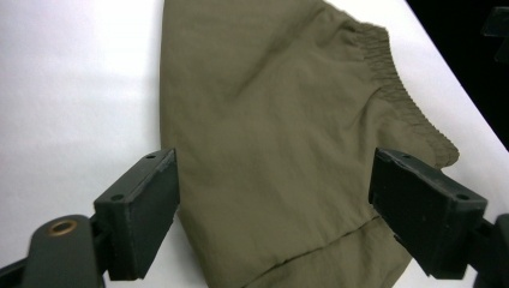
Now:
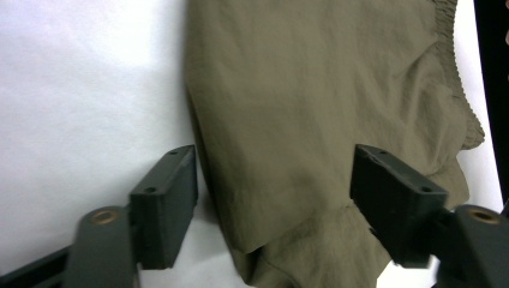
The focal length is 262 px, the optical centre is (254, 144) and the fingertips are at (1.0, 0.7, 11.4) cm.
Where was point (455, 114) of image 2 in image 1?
[414, 142]
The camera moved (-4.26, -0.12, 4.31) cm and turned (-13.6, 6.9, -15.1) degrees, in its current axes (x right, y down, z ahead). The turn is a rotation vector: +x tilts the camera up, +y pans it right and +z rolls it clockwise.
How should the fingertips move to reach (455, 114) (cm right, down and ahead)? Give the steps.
Match in image 1: (414, 142)
Lens distortion: small
Without the rotation = (414, 142) rotated by (13.6, -6.9, 15.1) degrees = (378, 118)
Shift in x = 378 − 455 = -77 px
Pixels from centre = 378 − 254 = 124 px
Depth = (focal length × move right − pixels from centre × move ahead) ÷ shift = (262 × (-4.26) − 124 × 4.31) ÷ (-77) = (-1116.12 − 534.44) ÷ (-77) = -1650.56 ÷ (-77) = 21.4 cm
Right of the camera ≈ 16.7 cm
Down from the camera ≈ -2.5 cm
From the fingertips = (right, down, depth) − fingertips = (16.7, -2.5, 21.4) − (1.0, 0.7, 11.4) = (15.7, -3.2, 10.0) cm
Would the fingertips close on that exact spot? no
